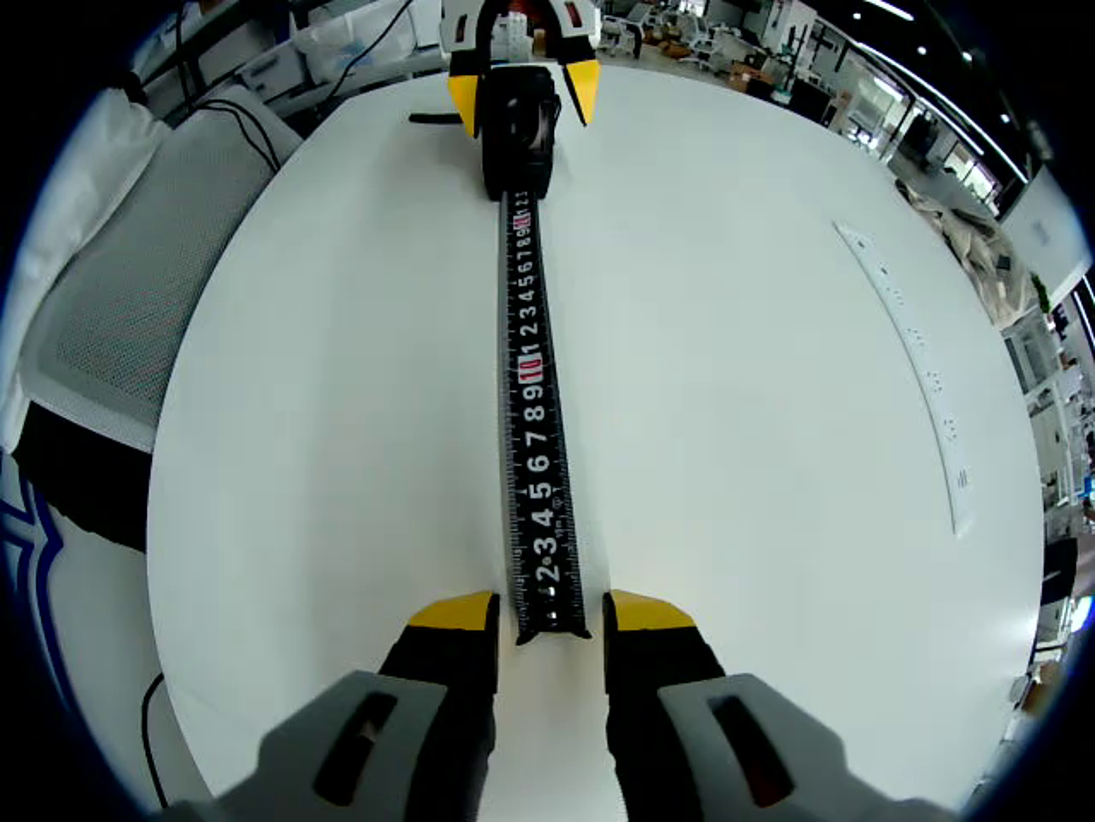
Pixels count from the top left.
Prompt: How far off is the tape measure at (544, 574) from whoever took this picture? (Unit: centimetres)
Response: 11.6 centimetres

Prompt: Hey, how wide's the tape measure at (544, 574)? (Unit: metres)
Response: 0.022 metres

